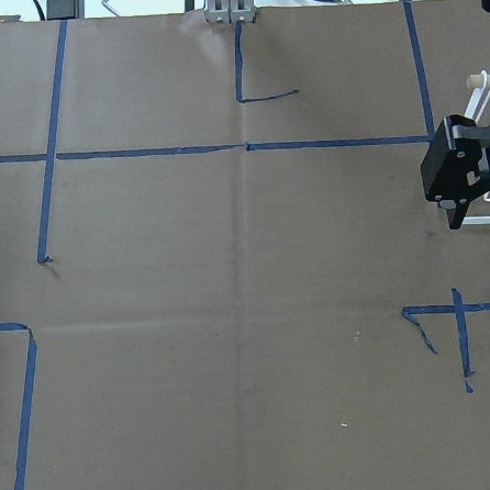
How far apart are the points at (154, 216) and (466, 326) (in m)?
0.393
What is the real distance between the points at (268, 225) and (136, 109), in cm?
25.5
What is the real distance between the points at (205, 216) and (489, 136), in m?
0.505
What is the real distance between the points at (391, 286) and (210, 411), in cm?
25.7
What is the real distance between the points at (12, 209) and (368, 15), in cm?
55.1
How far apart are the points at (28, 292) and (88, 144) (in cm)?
22.2
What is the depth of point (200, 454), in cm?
82.1
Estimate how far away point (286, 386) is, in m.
0.846
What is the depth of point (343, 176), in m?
0.953
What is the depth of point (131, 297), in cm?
90.3
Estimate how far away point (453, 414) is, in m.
0.825
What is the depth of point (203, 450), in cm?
82.2
